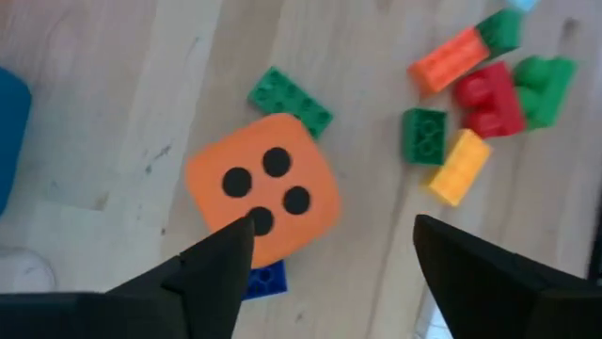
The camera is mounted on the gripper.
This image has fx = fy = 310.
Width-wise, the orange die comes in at 7.9 cm.
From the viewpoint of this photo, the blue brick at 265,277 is 23.6 cm away.
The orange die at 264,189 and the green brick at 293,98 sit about 9.5 cm from each other.
